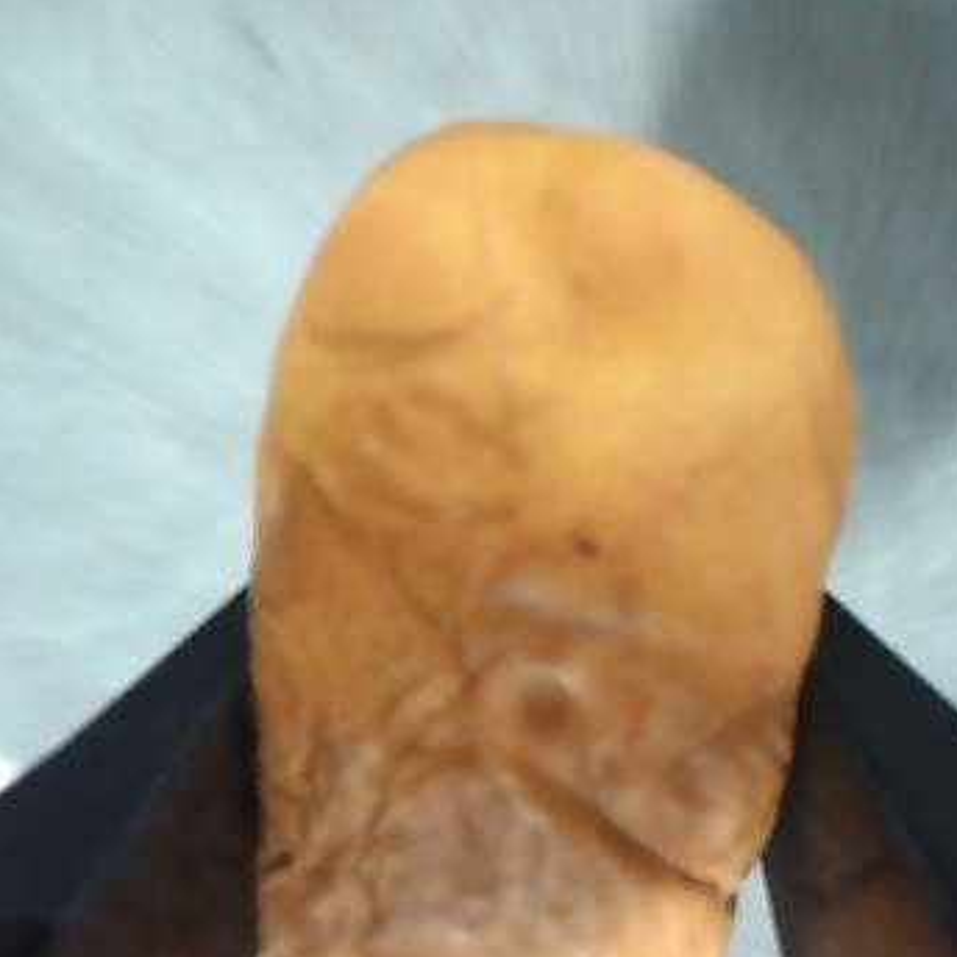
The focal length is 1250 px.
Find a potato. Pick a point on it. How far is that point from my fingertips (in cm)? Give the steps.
Where the fingertips would meet: at (516, 597), depth ≈ 12.3 cm
Potato: at (560, 432), depth ≈ 8.4 cm
Ahead = object depth − fingertip depth = 8.4 − 12.3 = -3.9 cm
Right of the fingertips ≈ 0.3 cm
Down from the fingertips ≈ -2.1 cm
Distance = √(ahead² + right² + down²) = √((-3.9)² + 0.3² + (-2.1)²) = 4.4 cm
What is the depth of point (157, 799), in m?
0.08
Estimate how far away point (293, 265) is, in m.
0.20
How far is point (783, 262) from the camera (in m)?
0.10
